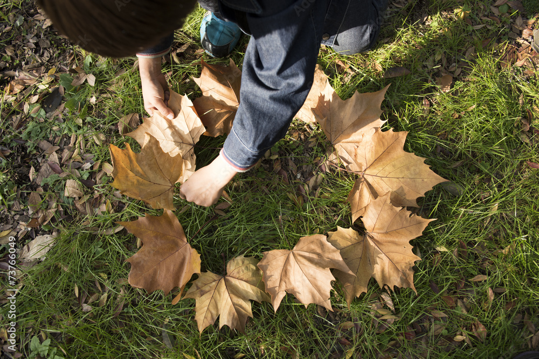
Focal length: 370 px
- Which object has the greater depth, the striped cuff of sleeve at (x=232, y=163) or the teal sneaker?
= teal sneaker
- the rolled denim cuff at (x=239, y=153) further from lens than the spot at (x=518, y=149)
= No.
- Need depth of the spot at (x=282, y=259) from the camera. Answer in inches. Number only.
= 26
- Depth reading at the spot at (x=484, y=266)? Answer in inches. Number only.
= 28
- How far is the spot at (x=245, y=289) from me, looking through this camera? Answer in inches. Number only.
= 26
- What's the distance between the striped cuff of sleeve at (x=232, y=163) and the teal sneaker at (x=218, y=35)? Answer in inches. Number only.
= 12
